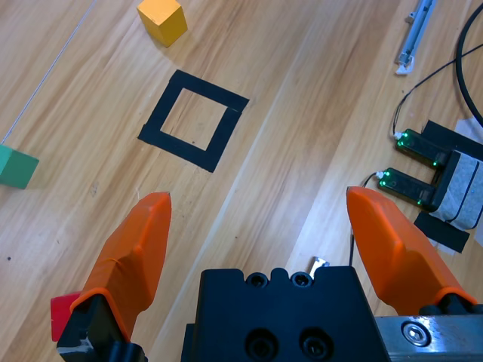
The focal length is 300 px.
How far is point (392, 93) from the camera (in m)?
0.36
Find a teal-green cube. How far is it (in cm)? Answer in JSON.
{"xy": [17, 165], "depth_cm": 33.0}
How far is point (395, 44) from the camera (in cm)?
37.1
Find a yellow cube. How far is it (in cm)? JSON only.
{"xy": [163, 19], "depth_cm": 34.6}
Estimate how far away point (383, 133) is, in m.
0.35
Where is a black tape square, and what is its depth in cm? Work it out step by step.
Position in the image: (207, 158)
Edge pixels: (158, 102), (229, 137)
Span in pixels = sqrt((229 - 158)^2 + (137 - 102)^2) = 79 px
Actual span ≈ 10.0 cm
Distance = focal length * actual span / span in pixels = 300 * 10.0 / 79 = 38.0 cm
